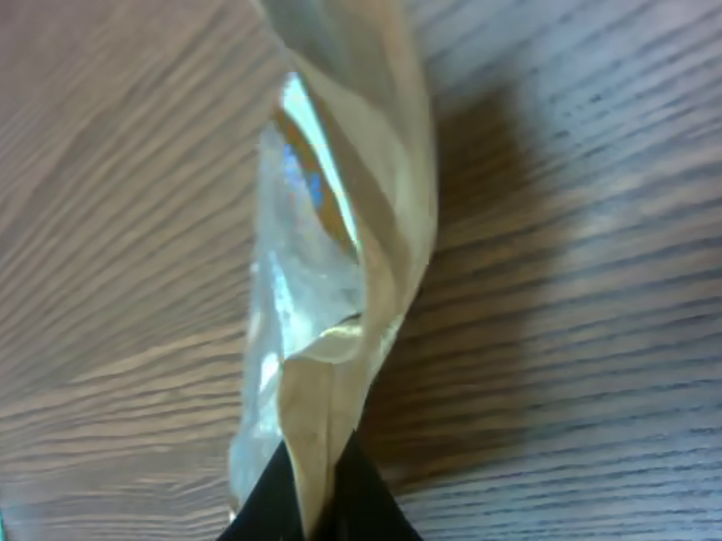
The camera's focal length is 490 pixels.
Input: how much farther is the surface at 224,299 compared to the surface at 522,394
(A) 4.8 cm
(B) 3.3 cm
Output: (A)
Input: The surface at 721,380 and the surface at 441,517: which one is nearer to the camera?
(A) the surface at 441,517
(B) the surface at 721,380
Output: (B)
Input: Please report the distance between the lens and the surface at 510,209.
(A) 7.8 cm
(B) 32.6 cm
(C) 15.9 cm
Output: (C)
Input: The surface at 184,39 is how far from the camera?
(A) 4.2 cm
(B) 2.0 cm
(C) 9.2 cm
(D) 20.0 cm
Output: (D)
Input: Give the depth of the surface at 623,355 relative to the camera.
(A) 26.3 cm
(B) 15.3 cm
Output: (B)
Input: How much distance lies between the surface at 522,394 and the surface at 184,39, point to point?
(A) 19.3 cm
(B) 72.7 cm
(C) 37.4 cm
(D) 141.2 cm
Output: (A)
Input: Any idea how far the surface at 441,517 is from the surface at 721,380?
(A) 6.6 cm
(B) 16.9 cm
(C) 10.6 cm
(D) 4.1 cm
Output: (C)
